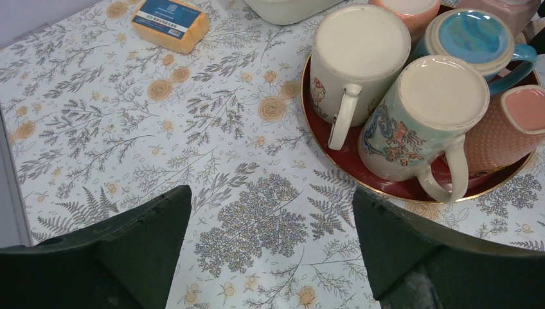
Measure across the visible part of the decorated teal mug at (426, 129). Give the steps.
Real span: about 14.0 cm
Opposite edges: (406, 179), (456, 58)
Span in pixels = sqrt((456 - 406)^2 + (179 - 58)^2) = 131 px
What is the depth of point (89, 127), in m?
0.42
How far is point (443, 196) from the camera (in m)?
0.31
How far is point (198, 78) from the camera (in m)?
0.43
